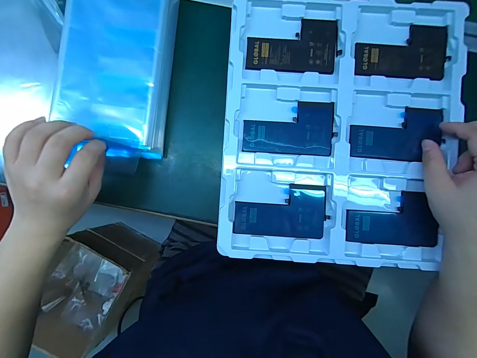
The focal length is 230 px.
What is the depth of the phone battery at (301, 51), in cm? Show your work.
Edges: (247, 43), (336, 48)
True size ~ 11.1 cm
Apparent size = sqrt((336 - 247)**2 + (48 - 43)**2) = 89 px
Distance = focal length * true size / apparent size = 230 * 11.1 / 89 = 28.7 cm
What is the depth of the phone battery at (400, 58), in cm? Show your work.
Edges: (355, 48), (445, 54)
True size ~ 11.1 cm
Apparent size = sqrt((445 - 355)**2 + (54 - 48)**2) = 90 px
Distance = focal length * true size / apparent size = 230 * 11.1 / 90 = 28.4 cm
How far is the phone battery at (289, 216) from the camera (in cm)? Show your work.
Edges: (234, 207), (325, 212)
True size ~ 11.1 cm
Apparent size = sqrt((325 - 234)**2 + (212 - 207)**2) = 91 px
Distance = focal length * true size / apparent size = 230 * 11.1 / 91 = 28.1 cm
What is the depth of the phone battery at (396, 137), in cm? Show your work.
Edges: (349, 131), (441, 136)
True size ~ 11.3 cm
Apparent size = sqrt((441 - 349)**2 + (136 - 131)**2) = 92 px
Distance = focal length * true size / apparent size = 230 * 11.3 / 92 = 28.2 cm
